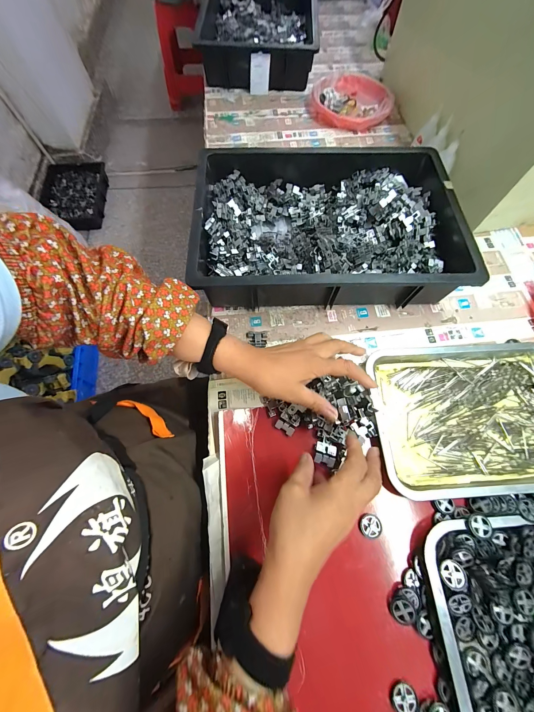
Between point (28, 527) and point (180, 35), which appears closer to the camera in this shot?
point (28, 527)

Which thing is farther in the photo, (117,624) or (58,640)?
(117,624)

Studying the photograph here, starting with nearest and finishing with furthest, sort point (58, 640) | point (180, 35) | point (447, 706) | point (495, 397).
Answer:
point (58, 640)
point (447, 706)
point (495, 397)
point (180, 35)

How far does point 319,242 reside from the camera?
0.47 m

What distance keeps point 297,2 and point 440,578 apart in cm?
156.8

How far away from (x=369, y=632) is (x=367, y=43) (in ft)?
4.61

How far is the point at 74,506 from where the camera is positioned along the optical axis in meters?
0.19

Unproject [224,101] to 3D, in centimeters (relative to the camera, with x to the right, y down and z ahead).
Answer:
(-11.8, -70.7, 72.8)

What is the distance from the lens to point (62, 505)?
18.5 cm

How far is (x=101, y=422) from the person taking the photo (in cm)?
35.7

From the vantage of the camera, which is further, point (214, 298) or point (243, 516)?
point (214, 298)

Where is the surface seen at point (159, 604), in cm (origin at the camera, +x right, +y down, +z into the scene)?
(-11.2, 26.0, 27.4)

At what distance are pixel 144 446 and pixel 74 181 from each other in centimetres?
195.6

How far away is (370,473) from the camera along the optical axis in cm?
29.7

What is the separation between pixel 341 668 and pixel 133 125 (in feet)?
9.96

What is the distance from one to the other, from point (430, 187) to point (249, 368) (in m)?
0.52

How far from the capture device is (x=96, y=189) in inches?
62.18

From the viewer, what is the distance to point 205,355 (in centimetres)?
31.7

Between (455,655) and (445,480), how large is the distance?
17.6 cm

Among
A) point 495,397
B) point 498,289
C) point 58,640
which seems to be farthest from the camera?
point 498,289

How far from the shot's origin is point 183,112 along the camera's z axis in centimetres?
200.8

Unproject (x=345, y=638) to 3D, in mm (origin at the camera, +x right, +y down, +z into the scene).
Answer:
(93, 334, 309)

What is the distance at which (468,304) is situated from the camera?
48.0 centimetres
